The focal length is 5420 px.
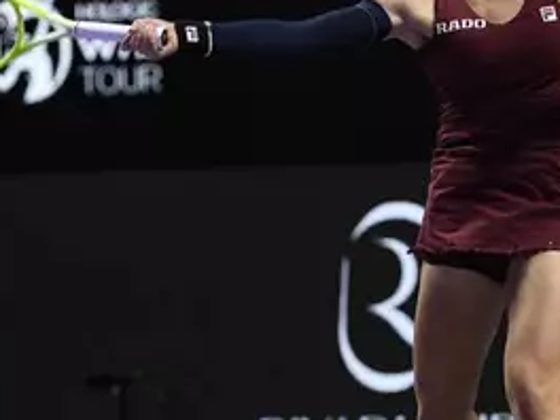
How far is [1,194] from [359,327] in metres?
2.04

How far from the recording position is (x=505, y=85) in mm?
11192

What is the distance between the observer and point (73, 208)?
24889mm

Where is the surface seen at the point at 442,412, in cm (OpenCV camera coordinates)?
(35, 44, 1171)

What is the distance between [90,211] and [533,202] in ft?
45.0

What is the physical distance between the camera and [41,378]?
24.8 meters

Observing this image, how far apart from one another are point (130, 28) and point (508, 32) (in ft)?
2.81

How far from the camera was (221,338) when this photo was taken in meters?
24.4

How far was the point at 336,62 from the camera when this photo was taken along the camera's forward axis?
24.5m

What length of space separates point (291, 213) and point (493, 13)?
42.9ft

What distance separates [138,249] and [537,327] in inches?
545

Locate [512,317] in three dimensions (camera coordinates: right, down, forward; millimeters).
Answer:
(476, 220, 11127)

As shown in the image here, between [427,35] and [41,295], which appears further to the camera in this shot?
[41,295]

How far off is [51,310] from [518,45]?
1381 cm

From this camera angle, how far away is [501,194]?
1123 cm

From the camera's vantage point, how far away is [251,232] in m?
24.4

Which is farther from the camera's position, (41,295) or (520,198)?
(41,295)

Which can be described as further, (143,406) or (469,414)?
(143,406)

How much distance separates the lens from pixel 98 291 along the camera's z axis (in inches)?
977

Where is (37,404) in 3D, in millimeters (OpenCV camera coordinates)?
(-1110, 887, 24739)

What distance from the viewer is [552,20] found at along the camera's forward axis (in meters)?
11.2
